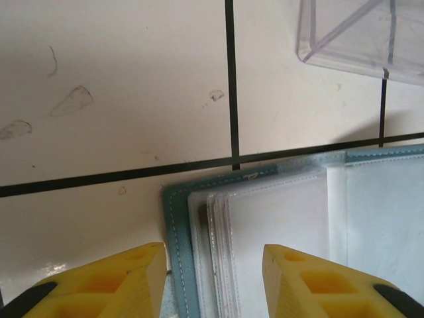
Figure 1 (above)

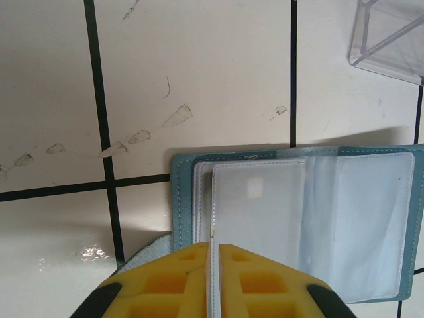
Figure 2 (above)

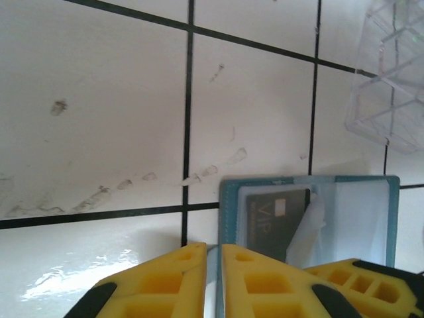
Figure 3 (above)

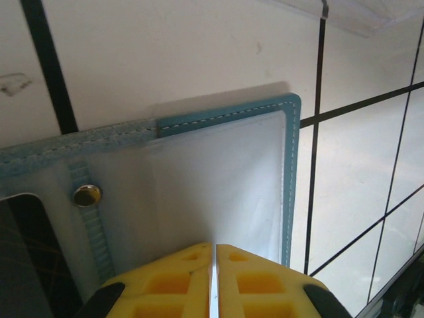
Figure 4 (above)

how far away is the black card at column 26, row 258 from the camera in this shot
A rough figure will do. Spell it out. six centimetres
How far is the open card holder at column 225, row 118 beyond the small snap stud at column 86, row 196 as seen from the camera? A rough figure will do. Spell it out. two centimetres
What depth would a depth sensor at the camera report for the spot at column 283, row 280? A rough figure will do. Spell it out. seven centimetres
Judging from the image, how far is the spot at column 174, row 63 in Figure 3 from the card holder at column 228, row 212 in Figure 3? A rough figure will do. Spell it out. nine centimetres
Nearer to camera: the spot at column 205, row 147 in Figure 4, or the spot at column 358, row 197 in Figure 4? the spot at column 205, row 147 in Figure 4
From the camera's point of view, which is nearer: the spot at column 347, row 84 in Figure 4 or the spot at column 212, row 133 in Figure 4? the spot at column 212, row 133 in Figure 4
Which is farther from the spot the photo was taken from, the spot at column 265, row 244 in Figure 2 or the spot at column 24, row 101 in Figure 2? the spot at column 265, row 244 in Figure 2
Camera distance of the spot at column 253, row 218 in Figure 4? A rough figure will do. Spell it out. eleven centimetres
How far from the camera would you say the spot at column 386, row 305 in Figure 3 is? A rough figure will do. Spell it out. eleven centimetres
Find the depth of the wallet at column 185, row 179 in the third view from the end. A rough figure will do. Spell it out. thirteen centimetres
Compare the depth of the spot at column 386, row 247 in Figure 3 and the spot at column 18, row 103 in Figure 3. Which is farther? the spot at column 386, row 247 in Figure 3
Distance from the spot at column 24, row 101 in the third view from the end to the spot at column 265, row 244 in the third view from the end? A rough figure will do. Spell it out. thirteen centimetres
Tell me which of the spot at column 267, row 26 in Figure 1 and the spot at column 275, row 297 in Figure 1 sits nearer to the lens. the spot at column 275, row 297 in Figure 1
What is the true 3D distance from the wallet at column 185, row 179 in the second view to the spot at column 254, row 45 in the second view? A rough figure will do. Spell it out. eight centimetres
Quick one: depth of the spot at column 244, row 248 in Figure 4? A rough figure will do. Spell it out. eleven centimetres
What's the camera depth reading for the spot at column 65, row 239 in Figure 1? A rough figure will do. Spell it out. ten centimetres
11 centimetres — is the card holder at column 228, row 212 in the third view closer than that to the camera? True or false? false
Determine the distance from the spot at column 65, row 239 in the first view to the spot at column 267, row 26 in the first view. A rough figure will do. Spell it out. twelve centimetres
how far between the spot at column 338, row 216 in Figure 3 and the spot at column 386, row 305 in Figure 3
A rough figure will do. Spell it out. ten centimetres
